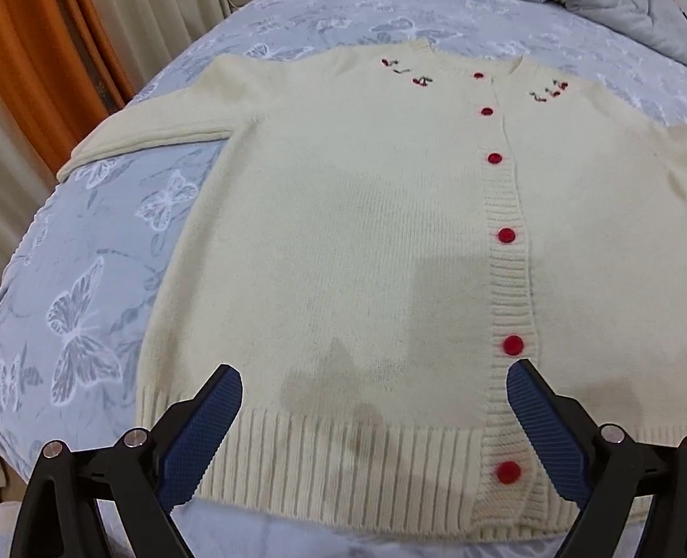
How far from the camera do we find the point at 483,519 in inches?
5.45

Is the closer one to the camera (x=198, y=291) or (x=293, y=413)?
(x=293, y=413)

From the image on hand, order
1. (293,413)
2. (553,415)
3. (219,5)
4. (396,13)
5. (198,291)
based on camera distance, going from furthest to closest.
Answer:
(219,5)
(396,13)
(198,291)
(293,413)
(553,415)

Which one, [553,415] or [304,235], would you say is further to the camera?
[304,235]

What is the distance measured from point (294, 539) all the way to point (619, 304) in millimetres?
265

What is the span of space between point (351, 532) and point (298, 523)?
30 millimetres

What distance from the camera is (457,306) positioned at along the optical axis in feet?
0.696

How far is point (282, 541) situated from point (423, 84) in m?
0.449

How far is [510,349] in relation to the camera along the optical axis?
18.6cm

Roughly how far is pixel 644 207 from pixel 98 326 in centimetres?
50.8

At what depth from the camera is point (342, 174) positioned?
11.27 inches

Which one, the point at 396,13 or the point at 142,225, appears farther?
the point at 396,13

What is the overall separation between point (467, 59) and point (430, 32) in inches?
5.18

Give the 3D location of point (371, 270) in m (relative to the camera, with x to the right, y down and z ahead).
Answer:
(0.019, -0.006, 0.236)

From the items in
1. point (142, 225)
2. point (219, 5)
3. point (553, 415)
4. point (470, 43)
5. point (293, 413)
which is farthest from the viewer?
point (219, 5)

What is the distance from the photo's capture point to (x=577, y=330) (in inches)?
7.29

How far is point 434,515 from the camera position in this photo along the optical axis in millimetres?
148

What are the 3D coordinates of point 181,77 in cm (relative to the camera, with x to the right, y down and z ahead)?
(-28.2, -33.5, 46.3)

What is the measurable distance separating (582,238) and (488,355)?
129 millimetres

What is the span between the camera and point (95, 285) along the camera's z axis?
0.260m

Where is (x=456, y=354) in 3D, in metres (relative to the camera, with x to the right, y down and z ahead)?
(0.066, 0.045, 0.193)

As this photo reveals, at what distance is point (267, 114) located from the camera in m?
0.348

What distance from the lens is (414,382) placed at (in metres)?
0.188
